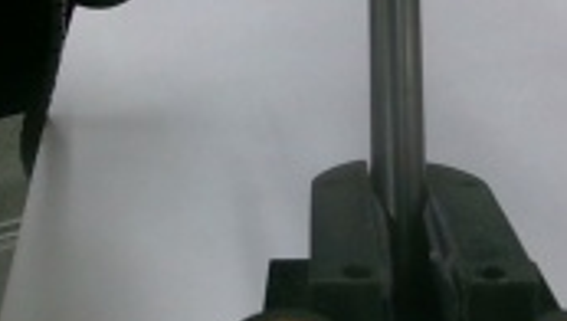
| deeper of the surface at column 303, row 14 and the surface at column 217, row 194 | the surface at column 303, row 14 |
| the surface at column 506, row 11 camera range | 38.7 cm |
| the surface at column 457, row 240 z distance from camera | 8.1 cm |
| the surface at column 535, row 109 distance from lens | 30.8 cm |
